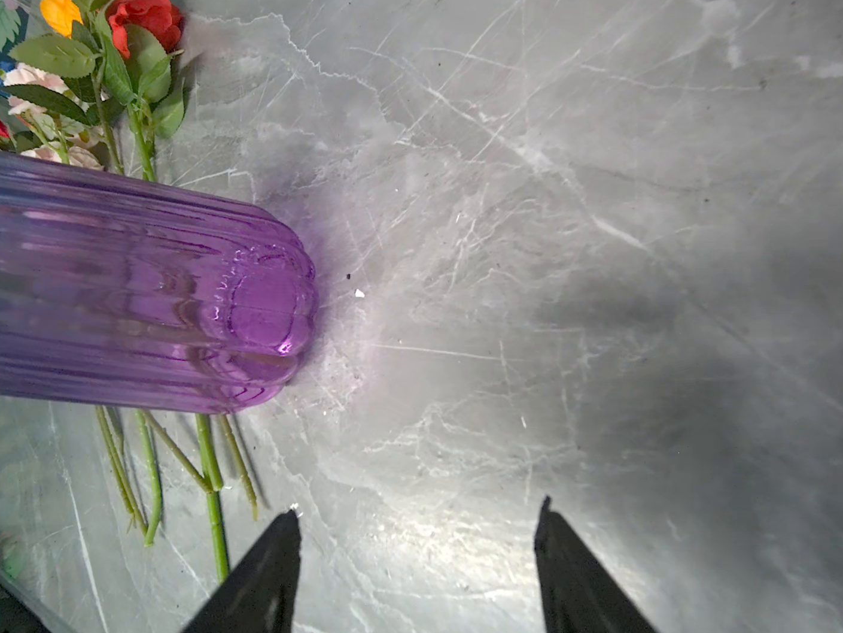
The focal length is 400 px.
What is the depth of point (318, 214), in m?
0.232
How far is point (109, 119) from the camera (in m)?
0.359
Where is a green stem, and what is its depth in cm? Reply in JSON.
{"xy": [146, 433], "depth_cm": 29.2}
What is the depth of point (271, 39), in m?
0.277
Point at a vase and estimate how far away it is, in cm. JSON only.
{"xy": [6, 273], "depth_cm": 13.8}
